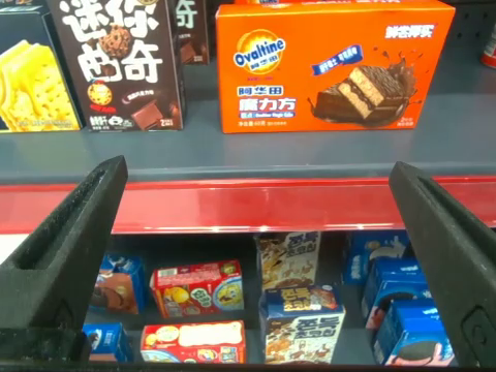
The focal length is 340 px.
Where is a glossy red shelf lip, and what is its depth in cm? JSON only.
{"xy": [209, 206], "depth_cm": 26.6}
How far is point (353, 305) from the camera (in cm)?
63.1
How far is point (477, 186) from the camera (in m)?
0.262
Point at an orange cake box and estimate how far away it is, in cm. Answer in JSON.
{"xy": [327, 63], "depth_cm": 27.4}
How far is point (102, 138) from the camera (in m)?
0.317
